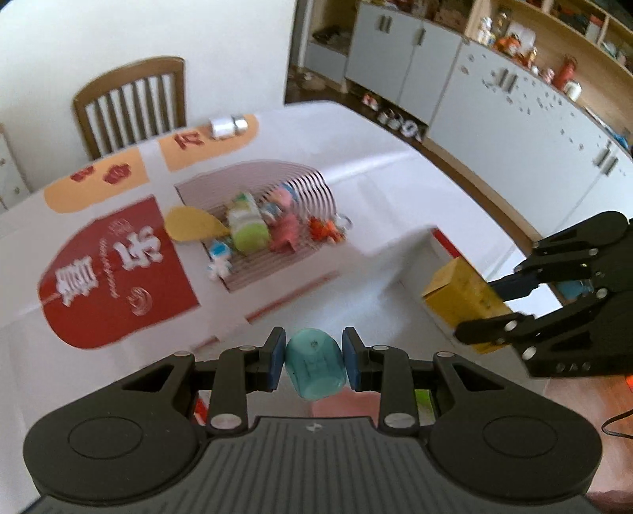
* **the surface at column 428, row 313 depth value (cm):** 36
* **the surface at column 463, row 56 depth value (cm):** 144
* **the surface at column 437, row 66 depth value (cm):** 164
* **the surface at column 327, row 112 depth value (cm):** 64
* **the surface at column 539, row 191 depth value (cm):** 149
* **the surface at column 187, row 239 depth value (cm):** 35
